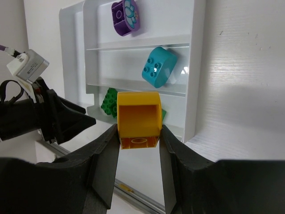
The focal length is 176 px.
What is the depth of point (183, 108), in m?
0.30
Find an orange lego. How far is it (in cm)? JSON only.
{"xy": [138, 118], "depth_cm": 13.1}
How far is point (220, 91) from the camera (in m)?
0.27
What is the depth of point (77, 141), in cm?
56.4
